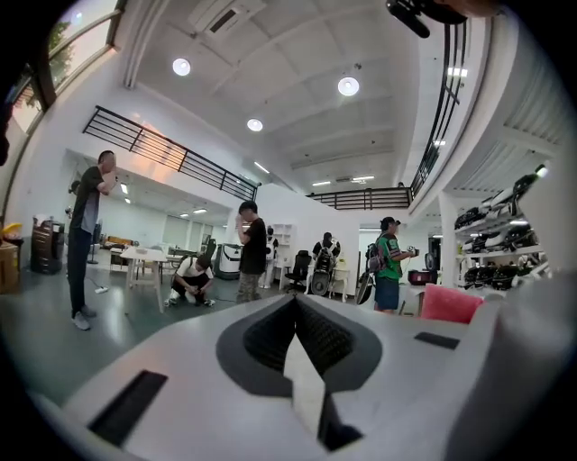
The range from the camera to the surface at (x=402, y=293) is 144 cm.
The camera depth at the surface at (x=414, y=218) is 355 cm.
Measured from the camera, the surface at (x=323, y=205) is 384 cm away.
Between the surface at (x=274, y=167) and the surface at (x=183, y=194), the nearer to the camera turns out to be the surface at (x=183, y=194).
The estimated depth of the surface at (x=354, y=137) from the camera is 447 cm.
The estimated depth of the surface at (x=226, y=148) from the camera is 413 cm.
Measured point to point, the surface at (x=323, y=205) and the surface at (x=183, y=194) are 400 cm apart.
